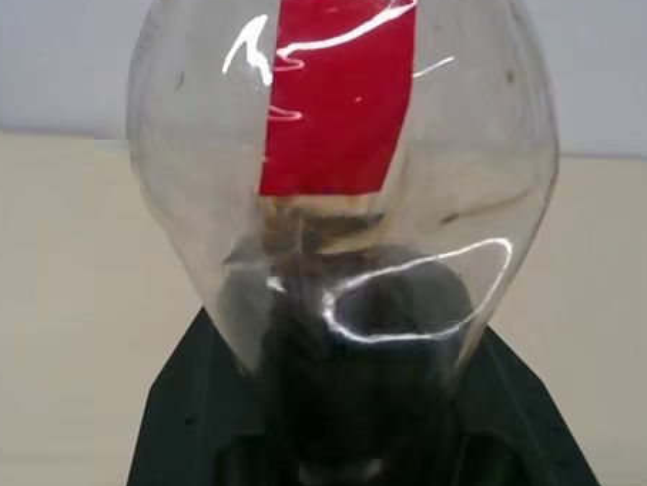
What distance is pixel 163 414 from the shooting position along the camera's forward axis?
64 millimetres

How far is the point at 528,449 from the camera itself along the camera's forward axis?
0.065 m

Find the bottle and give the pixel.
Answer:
[344,151]

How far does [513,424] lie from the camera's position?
0.068m

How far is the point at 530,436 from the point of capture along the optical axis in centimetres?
6.7
